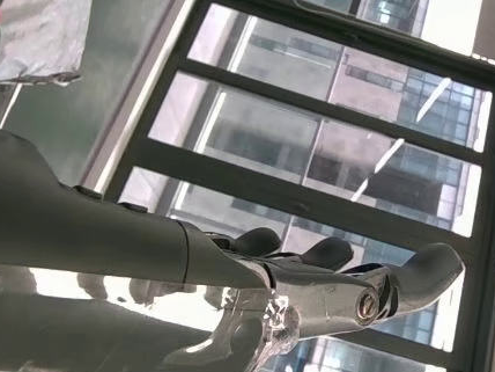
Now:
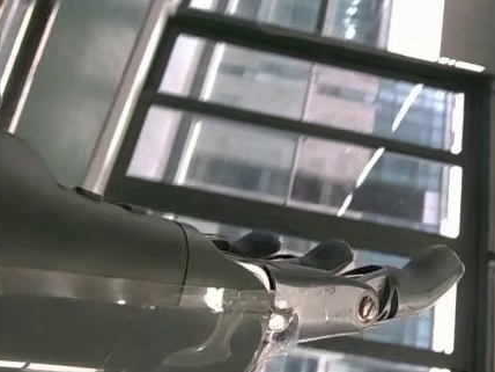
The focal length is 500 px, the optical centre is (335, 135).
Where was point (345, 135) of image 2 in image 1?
[368, 120]
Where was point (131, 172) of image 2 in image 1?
[153, 134]
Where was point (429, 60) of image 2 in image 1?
[462, 54]
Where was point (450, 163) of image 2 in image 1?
[470, 162]
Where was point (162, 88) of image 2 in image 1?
[191, 55]
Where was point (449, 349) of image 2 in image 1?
[448, 348]
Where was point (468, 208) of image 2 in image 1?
[484, 208]
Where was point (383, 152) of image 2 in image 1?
[403, 142]
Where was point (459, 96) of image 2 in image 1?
[488, 94]
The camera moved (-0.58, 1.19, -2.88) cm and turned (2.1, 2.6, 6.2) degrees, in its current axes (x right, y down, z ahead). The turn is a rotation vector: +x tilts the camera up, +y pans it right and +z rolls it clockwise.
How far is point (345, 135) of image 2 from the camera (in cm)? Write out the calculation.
Same point in image 1: (368, 120)
Lens distortion: small
Without the rotation = (368, 120) rotated by (-2.1, -2.6, -6.2) degrees = (344, 136)
Parallax in x = 344 - 345 = -1 px, too small to triangulate
Depth ≈ 283.9 cm
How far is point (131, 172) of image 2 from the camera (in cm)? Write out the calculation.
Same point in image 1: (153, 134)
Lens distortion: small
Without the rotation = (153, 134) rotated by (-2.1, -2.6, -6.2) degrees = (129, 174)
Parallax in x = 129 - 131 = -2 px, too small to triangulate
Depth ≈ 265.8 cm
